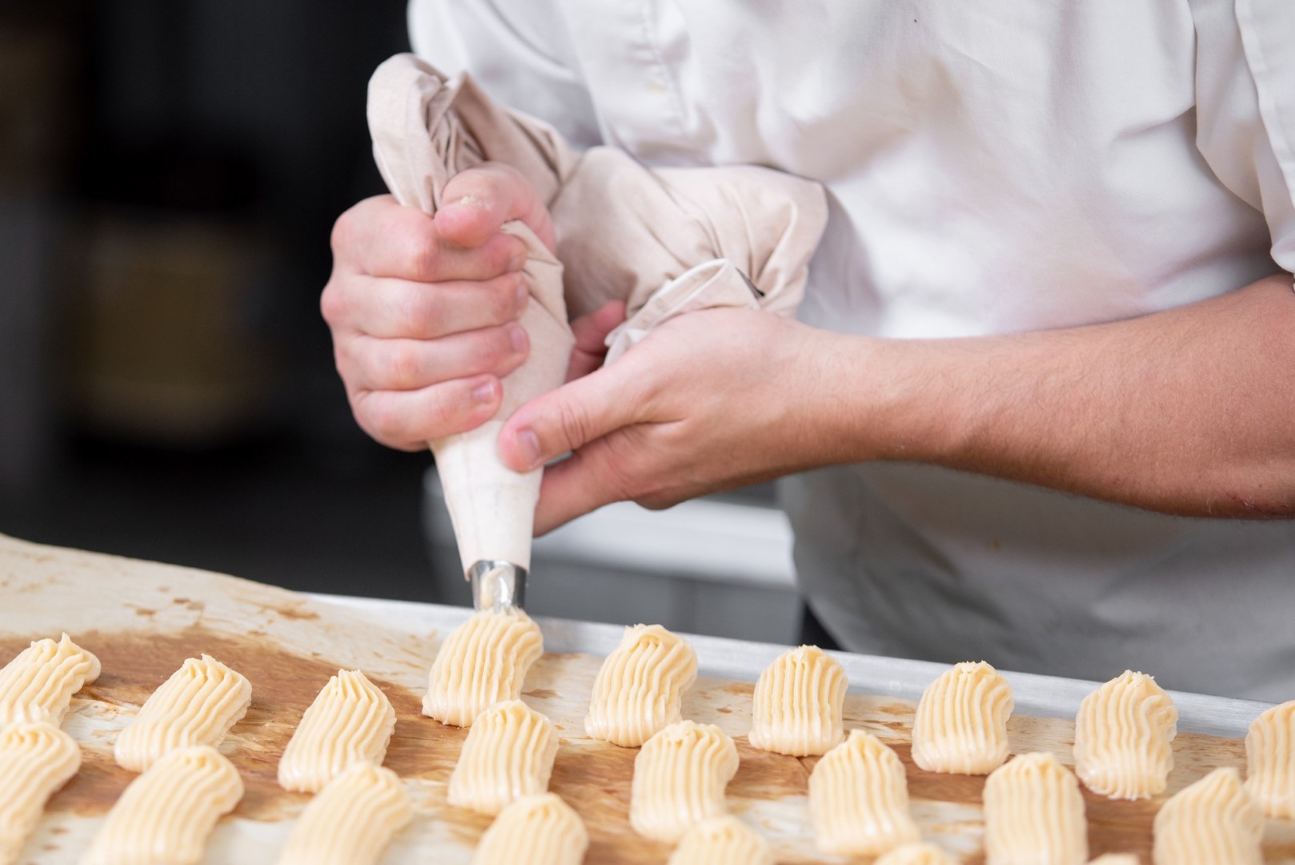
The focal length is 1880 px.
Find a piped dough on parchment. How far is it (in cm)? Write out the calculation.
Location: (184, 712)
Edge pixels: (115, 758), (241, 674)
Span in the image = √((241 - 115)² + (758 - 674)²) = 151 px
Real span ≈ 5.2 cm
Distance from the camera = focal length · real span / span in the image = 1880 · 5.2 / 151 = 64.7 cm
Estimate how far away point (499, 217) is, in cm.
72.0
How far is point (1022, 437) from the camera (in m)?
0.711
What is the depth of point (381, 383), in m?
0.737
